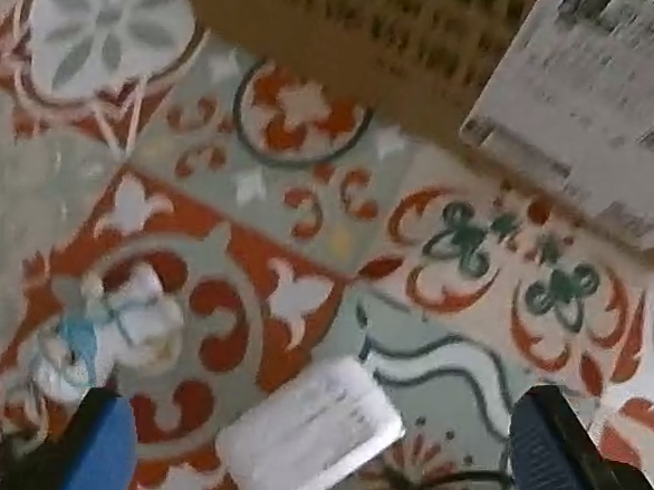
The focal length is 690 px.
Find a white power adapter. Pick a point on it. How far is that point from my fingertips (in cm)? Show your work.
Where the fingertips would meet: at (326, 410), depth ≈ 12.9 cm
White power adapter: at (320, 426), depth ≈ 16.6 cm
Forward = object depth − fingertip depth = 16.6 − 12.9 = 3.7 cm
Right of the fingertips ≈ -0.1 cm
Down from the fingertips ≈ 1.5 cm
Total distance = √(forward² + right² + down²) = √(3.7² + (-0.1)² + 1.5²) = 4.0 cm
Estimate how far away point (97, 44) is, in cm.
26.2
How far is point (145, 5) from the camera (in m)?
0.268
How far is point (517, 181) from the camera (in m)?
0.224
